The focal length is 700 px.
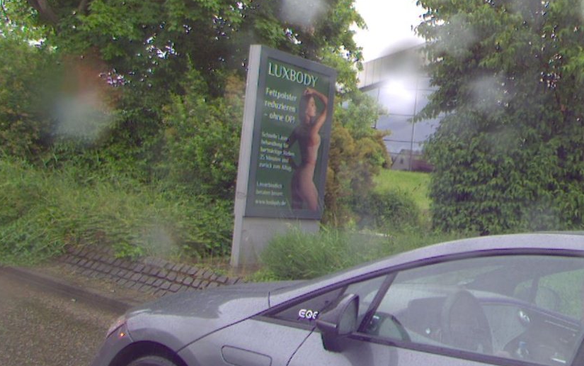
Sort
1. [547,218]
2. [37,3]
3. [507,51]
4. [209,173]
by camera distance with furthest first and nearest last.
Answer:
[37,3] → [209,173] → [547,218] → [507,51]

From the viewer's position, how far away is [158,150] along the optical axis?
11885 mm

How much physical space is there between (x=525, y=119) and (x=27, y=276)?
5.97 meters

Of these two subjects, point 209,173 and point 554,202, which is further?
point 209,173

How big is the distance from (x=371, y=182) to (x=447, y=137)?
120 inches

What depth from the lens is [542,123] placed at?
7.02 m

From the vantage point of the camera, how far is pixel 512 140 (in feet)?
23.1

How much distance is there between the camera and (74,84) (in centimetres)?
1186

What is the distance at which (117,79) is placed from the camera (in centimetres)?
1189

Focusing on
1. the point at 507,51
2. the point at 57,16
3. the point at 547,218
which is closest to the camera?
the point at 507,51

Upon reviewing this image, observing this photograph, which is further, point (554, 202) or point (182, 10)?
point (182, 10)

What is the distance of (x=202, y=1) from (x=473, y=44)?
4.35m

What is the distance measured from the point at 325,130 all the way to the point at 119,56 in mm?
3782

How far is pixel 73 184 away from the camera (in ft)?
32.4

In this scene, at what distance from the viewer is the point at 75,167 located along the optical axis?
11874 mm

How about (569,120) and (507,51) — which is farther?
(569,120)

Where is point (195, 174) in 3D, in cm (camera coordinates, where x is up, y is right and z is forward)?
(12, -128, 1018)

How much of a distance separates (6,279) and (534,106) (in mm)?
6398

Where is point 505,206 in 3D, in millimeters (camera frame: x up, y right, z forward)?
(-234, 2221, 7045)

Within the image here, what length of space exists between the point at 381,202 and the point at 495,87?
683 inches

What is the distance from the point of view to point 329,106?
932cm

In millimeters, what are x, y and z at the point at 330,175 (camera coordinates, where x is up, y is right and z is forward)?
(100, 582, 10093)

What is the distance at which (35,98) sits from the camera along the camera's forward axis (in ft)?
41.2
